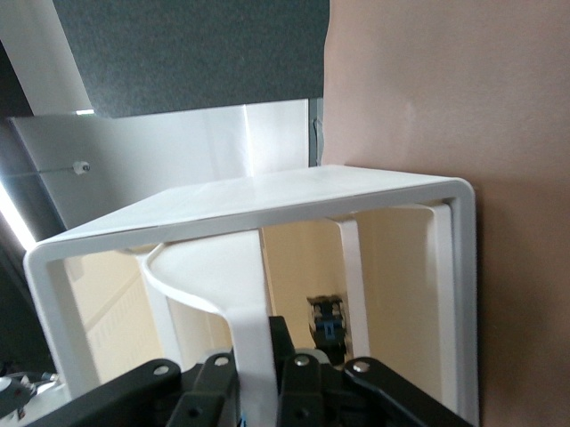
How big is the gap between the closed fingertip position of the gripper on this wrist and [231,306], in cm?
5.5

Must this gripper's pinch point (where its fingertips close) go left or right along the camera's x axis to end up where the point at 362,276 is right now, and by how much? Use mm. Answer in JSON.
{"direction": "right", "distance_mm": 63}

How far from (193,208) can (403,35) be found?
24.6 cm

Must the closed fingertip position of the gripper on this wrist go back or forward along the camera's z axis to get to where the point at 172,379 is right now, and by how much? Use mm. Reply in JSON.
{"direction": "back", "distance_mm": 52}

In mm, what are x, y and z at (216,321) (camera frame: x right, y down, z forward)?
(-49, 72, 237)

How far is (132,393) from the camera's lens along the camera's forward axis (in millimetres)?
100

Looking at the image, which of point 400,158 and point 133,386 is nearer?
point 133,386

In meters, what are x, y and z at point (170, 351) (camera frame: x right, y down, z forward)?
(-0.079, 0.090, 0.231)

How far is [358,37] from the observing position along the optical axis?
42.8 cm

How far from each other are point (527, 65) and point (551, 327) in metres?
0.145

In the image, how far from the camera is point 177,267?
0.559 feet

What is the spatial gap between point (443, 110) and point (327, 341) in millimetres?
218

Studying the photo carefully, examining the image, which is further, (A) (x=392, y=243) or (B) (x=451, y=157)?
(A) (x=392, y=243)

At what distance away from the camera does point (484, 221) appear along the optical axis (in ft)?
0.777

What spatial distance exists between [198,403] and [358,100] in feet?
1.429

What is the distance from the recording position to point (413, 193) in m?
0.227

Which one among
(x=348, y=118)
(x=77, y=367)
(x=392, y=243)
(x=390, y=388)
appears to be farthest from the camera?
(x=348, y=118)

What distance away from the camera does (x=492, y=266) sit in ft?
0.765

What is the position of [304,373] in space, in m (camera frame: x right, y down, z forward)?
(0.005, 0.051, 0.112)

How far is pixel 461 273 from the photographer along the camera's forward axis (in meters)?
0.243

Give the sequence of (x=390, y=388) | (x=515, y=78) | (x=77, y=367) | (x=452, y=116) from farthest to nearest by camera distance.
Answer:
(x=452, y=116) > (x=77, y=367) > (x=515, y=78) > (x=390, y=388)

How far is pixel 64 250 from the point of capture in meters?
0.214

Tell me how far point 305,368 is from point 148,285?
146 mm

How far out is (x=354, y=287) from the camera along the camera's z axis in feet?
0.800

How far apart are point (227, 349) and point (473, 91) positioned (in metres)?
0.224

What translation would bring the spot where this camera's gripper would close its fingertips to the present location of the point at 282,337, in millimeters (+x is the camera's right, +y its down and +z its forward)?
(8, -15, -28)

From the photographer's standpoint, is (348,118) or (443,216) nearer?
(443,216)
